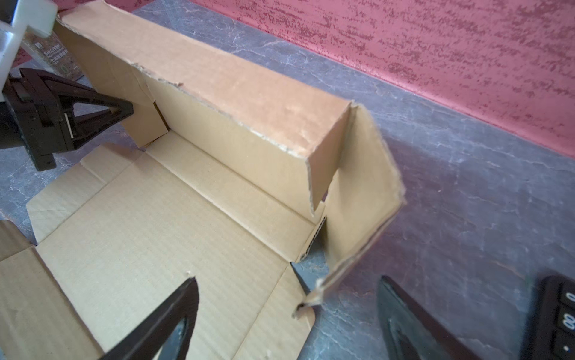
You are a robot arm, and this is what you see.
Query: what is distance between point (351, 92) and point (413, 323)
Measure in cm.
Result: 34.0
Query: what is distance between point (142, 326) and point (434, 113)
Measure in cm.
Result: 39.6
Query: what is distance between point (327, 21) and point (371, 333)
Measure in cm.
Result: 45.0
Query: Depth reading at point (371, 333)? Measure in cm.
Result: 18.8
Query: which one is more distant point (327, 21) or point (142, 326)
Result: point (327, 21)
